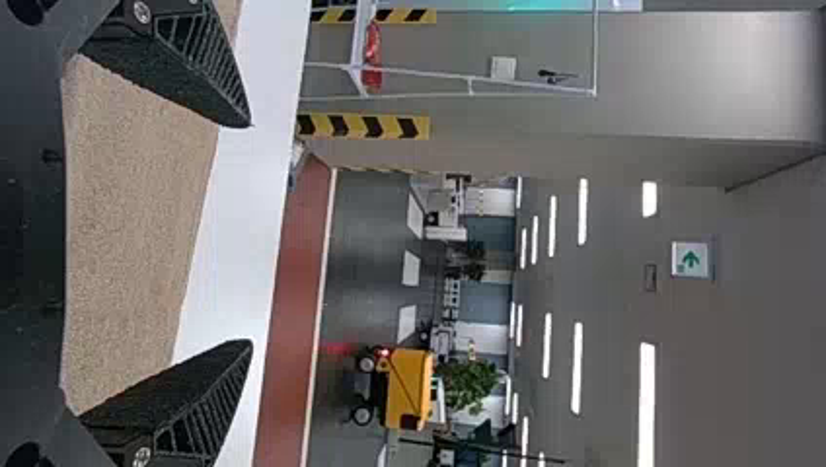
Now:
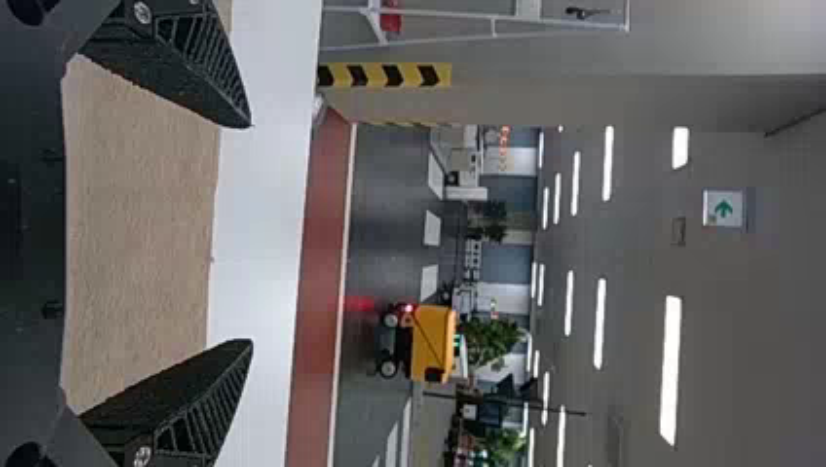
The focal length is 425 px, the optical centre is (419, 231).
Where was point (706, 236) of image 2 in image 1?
[675, 285]
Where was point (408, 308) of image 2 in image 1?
[384, 352]
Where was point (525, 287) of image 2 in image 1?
[503, 326]
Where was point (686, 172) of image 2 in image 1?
[656, 221]
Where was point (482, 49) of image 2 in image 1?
[459, 105]
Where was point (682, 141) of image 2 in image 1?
[651, 193]
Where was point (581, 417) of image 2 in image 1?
[560, 464]
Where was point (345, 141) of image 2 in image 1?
[325, 185]
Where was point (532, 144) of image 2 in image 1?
[510, 186]
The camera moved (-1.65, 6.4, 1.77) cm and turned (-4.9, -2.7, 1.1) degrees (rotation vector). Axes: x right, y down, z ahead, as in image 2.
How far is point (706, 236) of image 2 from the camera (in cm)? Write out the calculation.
Same point in image 1: (675, 285)
Lens distortion: small
Corrected for the turn = (675, 285) rotated by (4.9, 2.7, -1.1) degrees = (702, 244)
Parallax in y = 244 - 236 = 8 px, too small to triangulate
Estimated depth ≈ 322.6 cm
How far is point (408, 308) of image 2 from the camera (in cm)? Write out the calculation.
Same point in image 1: (384, 352)
Lens distortion: small
Corrected for the turn = (384, 352) rotated by (4.9, 2.7, -1.1) degrees = (407, 314)
Parallax in y = 314 - 308 = 6 px, too small to triangulate
Estimated depth ≈ 429.0 cm
